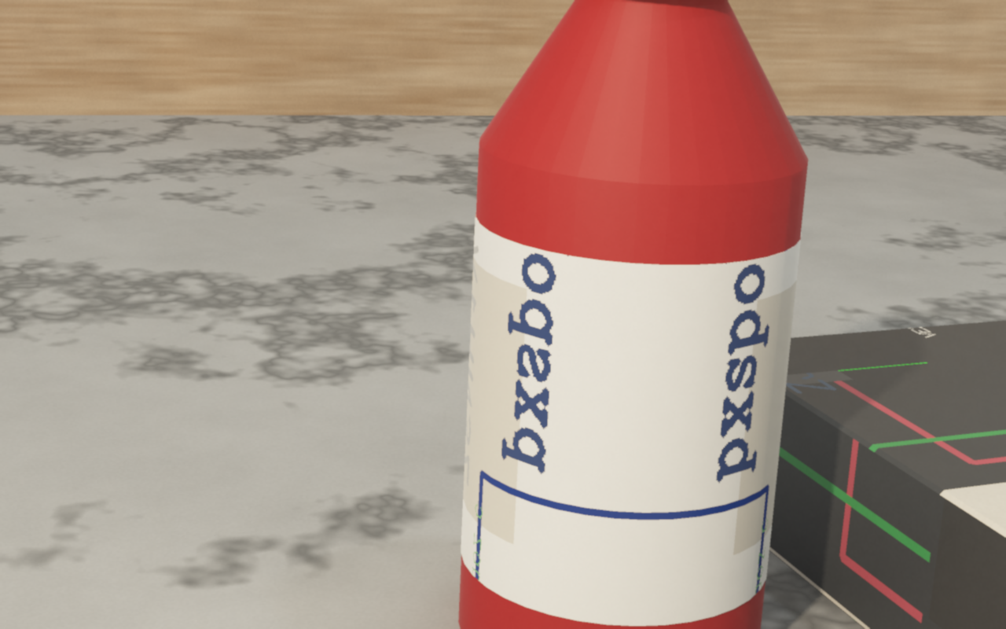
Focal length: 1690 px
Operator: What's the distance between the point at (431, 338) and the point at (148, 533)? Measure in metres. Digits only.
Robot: 0.154
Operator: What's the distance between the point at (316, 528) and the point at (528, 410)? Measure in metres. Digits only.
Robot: 0.091
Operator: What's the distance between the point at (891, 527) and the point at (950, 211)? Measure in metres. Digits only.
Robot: 0.396
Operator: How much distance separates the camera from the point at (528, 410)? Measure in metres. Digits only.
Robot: 0.296
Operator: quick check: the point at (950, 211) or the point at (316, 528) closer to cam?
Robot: point at (316, 528)
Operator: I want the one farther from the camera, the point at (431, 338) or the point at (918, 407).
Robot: point at (431, 338)
